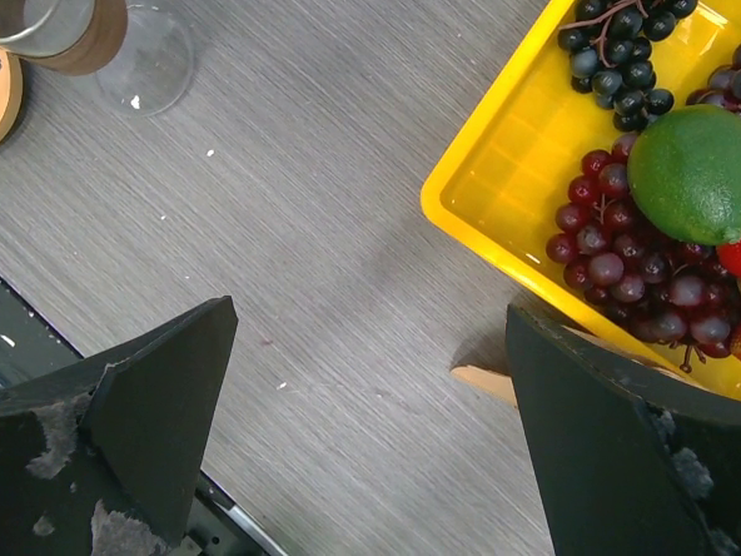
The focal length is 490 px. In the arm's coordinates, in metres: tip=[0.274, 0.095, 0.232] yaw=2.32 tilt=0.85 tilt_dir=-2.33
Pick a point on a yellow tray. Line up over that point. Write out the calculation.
Yellow tray: pixel (495, 192)
Where the gripper would land: (391, 273)
Gap right in the image ~ 0.075 m
Gap up in the image ~ 0.061 m
Image right, in the arm's axes = (cos(yaw), sin(yaw)) = (cos(2.32), sin(2.32)) = (-0.681, 0.732)
Image up, in the arm's axes = (-sin(yaw), cos(yaw)) = (-0.732, -0.681)
Move = gap right * image right + gap up * image up = 0.075 * (-0.681, 0.732) + 0.061 * (-0.732, -0.681) = (-0.096, 0.013) m
New position = tip + move = (0.274, 0.095) + (-0.096, 0.013) = (0.178, 0.108) m
Distance to move = sqrt((-0.096)**2 + 0.013**2) = 0.097 m
Already lined up (within 0.02 m)? 0.097 >= 0.02, so no
